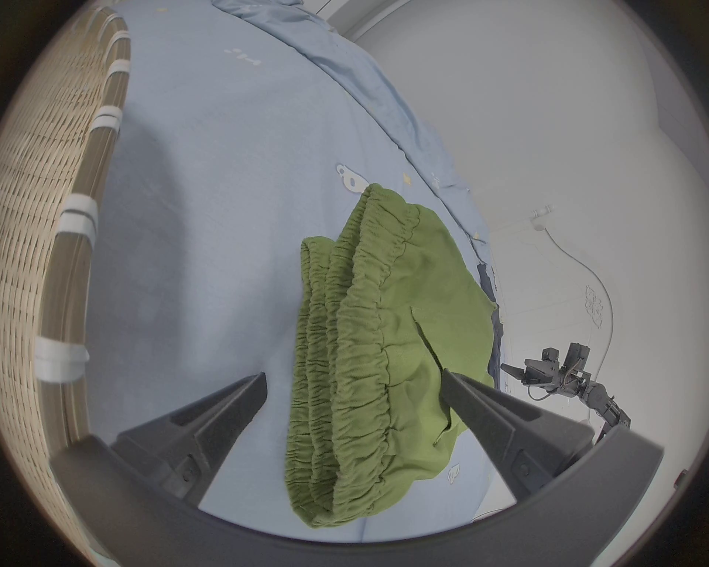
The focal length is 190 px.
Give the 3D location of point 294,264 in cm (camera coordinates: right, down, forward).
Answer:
(-3.8, -1.2, 11.6)

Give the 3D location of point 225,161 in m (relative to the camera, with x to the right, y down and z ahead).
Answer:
(-0.083, -0.078, 0.094)

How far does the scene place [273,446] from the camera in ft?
0.247

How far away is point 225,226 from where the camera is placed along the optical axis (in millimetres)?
89

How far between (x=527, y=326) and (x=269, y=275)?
1224mm

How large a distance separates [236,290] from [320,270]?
0.156ft

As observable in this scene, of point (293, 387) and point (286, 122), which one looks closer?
point (293, 387)

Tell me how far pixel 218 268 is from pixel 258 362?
2.02 inches

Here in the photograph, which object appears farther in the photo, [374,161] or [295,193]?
[374,161]

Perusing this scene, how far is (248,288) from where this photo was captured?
0.092m

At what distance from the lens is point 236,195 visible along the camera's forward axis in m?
0.097

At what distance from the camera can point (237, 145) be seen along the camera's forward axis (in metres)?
0.103

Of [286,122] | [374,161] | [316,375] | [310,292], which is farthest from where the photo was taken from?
[374,161]

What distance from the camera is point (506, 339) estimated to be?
2.820 ft

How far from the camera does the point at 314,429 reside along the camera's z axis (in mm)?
82

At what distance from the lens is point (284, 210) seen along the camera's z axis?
0.120 metres

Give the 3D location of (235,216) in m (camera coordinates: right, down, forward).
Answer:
(-0.068, -0.038, 0.094)

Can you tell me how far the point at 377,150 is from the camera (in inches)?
10.71

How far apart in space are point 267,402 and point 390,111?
1.784 ft

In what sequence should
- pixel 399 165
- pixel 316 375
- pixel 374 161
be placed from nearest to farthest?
pixel 316 375 < pixel 374 161 < pixel 399 165

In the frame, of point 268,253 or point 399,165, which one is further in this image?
point 399,165

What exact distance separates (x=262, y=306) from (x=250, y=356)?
0.027 m

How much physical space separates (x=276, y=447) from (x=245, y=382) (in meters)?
0.043
